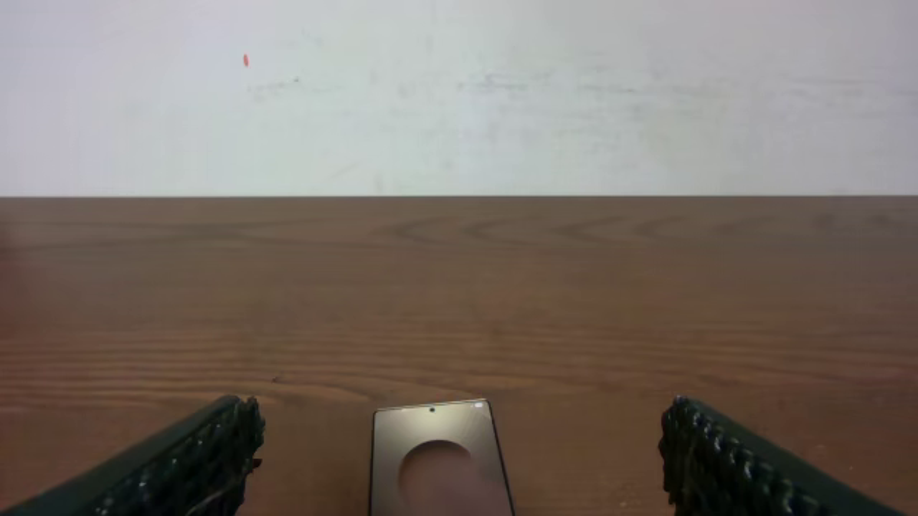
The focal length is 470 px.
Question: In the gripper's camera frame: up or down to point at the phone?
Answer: down

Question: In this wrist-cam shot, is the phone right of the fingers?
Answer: No.

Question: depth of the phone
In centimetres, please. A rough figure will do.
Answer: 26

